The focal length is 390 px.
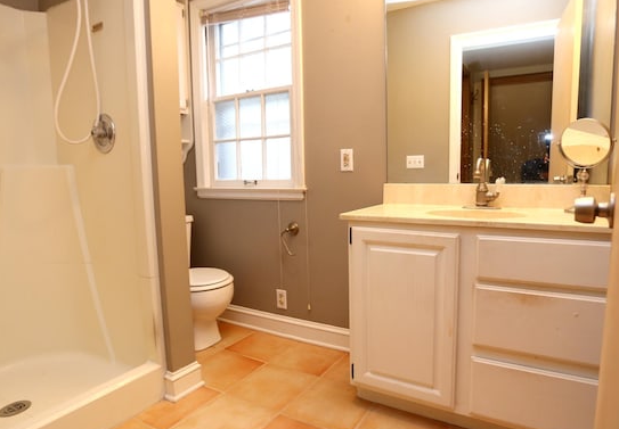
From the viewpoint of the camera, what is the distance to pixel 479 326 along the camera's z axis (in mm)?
1436

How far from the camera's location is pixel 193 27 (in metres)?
2.58

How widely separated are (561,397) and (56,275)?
2.34 metres

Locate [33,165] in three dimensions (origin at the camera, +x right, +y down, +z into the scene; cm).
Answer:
(-147, -26, 209)

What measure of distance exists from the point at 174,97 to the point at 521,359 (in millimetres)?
1751

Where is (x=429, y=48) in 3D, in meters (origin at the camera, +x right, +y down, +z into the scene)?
(0.59, -0.82, 1.95)

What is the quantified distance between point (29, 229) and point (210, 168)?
3.59 feet

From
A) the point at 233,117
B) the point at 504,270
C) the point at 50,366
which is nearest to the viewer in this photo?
the point at 504,270

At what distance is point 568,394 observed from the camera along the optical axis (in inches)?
51.7

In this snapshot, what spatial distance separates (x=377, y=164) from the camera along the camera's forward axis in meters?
2.07

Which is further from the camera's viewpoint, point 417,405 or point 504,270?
point 417,405

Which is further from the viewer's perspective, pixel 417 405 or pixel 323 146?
pixel 323 146

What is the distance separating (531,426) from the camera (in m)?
1.38

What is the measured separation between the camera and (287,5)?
2266 mm

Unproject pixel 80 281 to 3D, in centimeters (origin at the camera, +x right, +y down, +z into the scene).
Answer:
(-122, 36, 208)

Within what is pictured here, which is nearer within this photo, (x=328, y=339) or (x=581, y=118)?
(x=581, y=118)

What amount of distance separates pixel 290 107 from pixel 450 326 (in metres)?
1.50

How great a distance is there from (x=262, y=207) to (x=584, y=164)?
65.6 inches

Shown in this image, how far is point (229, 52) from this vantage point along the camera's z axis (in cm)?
258

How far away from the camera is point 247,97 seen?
2506 millimetres

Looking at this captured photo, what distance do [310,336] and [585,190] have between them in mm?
1601

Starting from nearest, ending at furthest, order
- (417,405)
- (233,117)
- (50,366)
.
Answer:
(417,405), (50,366), (233,117)

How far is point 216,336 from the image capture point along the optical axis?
96.0 inches
